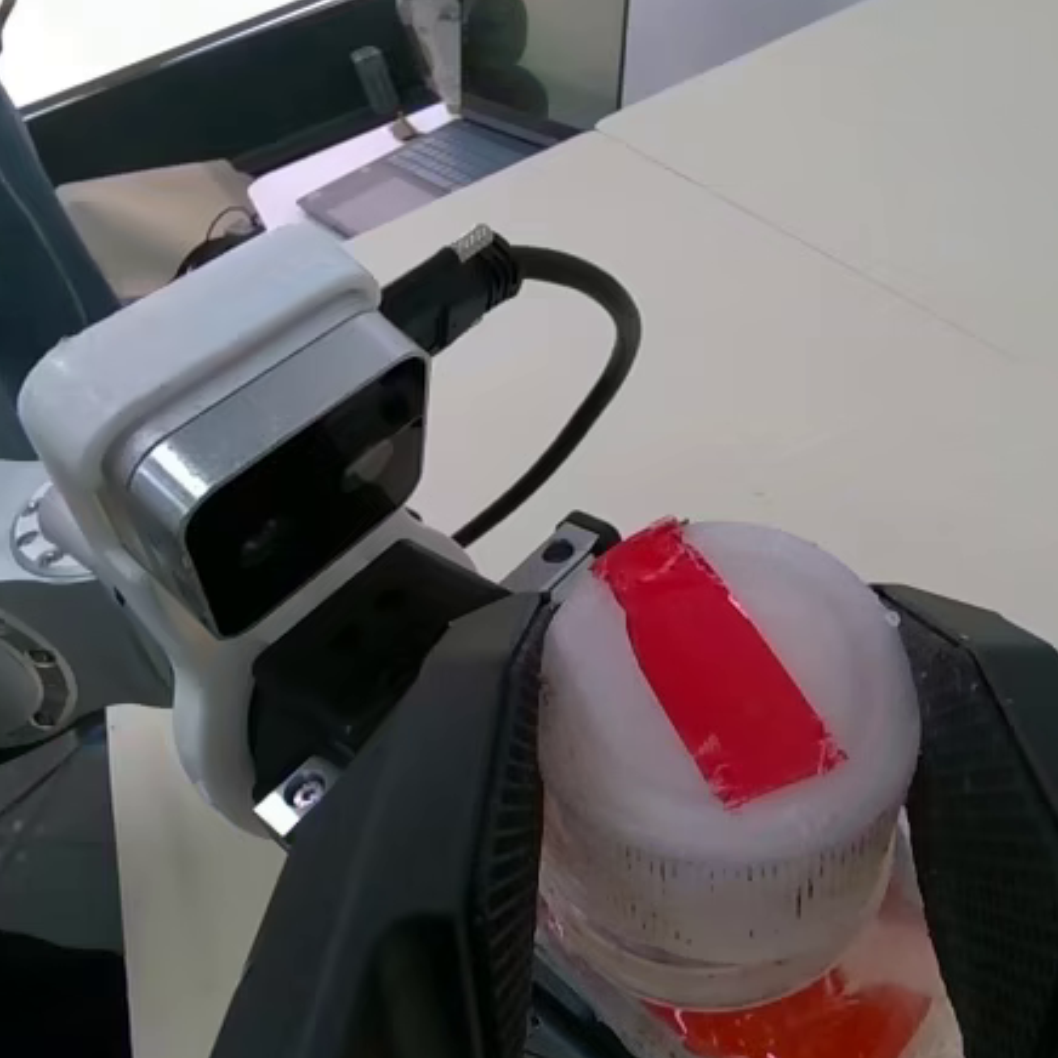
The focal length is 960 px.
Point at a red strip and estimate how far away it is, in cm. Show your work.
Pixel: (741, 714)
Opposite edges: (660, 700), (759, 634)
Apparent size = √((759 - 660)² + (700 - 634)²) = 119 px
Real size ≈ 1.1 cm
Distance = focal length × real size / apparent size = 960 × 1.1 / 119 = 8.9 cm
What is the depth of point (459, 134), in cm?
110.0
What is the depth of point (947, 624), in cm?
8.3
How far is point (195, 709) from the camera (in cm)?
16.4
